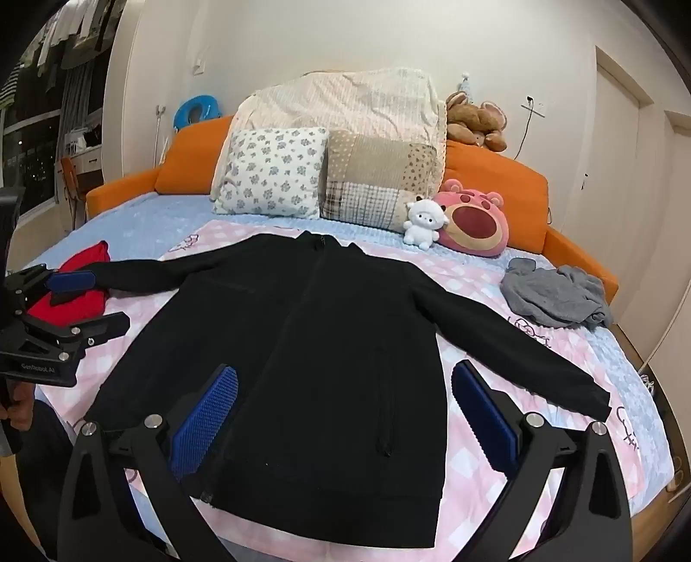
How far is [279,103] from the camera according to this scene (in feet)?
3.33

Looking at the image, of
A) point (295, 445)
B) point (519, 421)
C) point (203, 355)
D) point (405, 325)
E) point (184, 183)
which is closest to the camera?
point (519, 421)

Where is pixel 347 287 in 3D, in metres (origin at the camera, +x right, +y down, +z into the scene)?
(0.004, -0.001, 0.516)

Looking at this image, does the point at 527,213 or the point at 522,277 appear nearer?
the point at 522,277

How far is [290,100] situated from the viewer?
1.01 meters

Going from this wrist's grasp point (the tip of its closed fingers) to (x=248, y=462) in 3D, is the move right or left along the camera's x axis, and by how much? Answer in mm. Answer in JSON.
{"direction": "left", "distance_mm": 101}

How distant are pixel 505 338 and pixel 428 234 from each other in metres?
0.52

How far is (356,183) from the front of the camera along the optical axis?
2.794ft

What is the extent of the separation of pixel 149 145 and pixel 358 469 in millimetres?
1862

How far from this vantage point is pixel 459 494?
0.20 metres

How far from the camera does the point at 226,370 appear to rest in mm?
100

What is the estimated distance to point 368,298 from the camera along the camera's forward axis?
48.2cm

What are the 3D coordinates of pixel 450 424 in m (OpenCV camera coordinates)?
(0.137, 0.178, 0.291)

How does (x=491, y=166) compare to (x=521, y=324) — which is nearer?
(x=521, y=324)

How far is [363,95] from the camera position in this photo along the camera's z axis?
962mm

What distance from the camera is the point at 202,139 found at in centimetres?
99.1

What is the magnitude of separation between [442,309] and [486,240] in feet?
1.78

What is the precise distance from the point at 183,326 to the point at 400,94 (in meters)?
1.20

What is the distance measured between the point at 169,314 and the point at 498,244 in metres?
1.00

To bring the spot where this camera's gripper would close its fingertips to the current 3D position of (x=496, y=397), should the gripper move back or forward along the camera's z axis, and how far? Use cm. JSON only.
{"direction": "back", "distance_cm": 5.3}

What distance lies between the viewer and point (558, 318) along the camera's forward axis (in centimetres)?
48.4

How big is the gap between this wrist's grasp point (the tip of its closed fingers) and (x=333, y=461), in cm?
17.9

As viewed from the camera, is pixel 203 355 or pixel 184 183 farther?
pixel 184 183

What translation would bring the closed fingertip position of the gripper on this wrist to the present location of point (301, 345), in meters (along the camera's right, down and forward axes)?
(-0.066, 0.048, 0.249)

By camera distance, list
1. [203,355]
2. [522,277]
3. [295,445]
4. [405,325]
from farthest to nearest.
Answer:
[522,277] → [405,325] → [203,355] → [295,445]

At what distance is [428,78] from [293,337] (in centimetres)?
125.5

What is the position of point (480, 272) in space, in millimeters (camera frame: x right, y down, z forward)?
(416, -47, 731)
